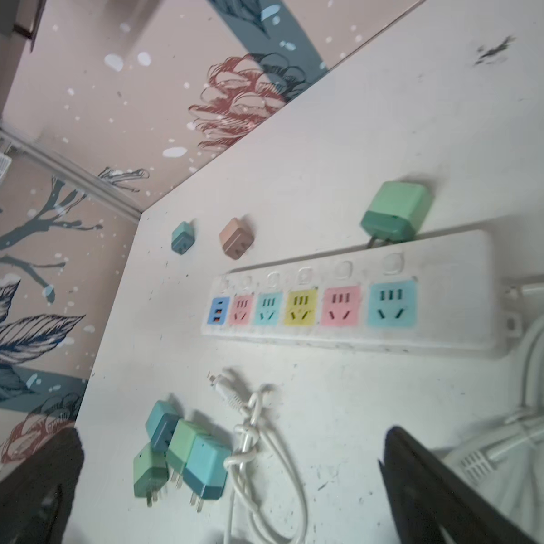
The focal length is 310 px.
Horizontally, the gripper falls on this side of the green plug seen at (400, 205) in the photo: left
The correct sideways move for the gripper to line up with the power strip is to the right.
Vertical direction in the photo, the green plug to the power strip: down.
